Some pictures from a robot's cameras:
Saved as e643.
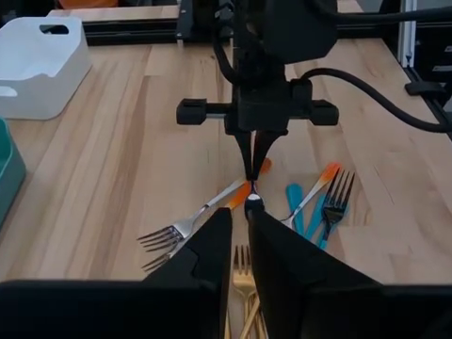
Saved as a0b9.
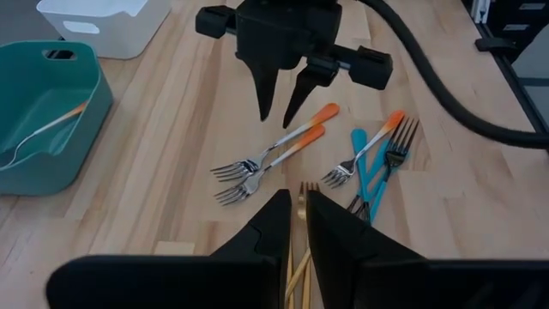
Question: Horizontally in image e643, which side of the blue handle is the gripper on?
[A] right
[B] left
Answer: [B]

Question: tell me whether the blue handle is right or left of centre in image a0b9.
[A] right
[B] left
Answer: [A]

